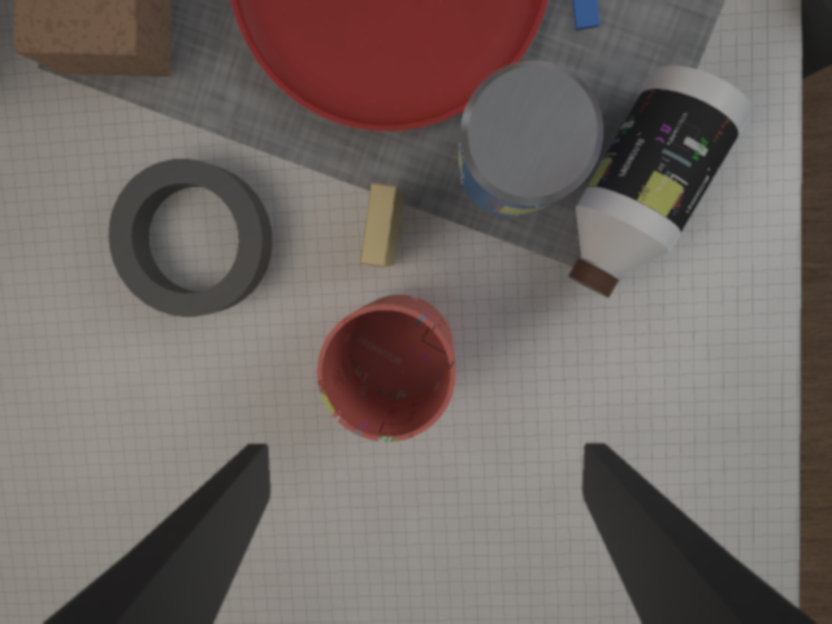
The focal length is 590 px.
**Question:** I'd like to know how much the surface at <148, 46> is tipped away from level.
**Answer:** 90°

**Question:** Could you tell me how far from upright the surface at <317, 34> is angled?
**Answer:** 90°

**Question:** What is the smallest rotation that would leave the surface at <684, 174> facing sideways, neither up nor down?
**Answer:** 74°

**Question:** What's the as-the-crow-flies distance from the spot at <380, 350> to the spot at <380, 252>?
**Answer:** 3.6 inches

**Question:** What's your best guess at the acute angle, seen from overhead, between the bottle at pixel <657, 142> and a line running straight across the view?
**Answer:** 62°

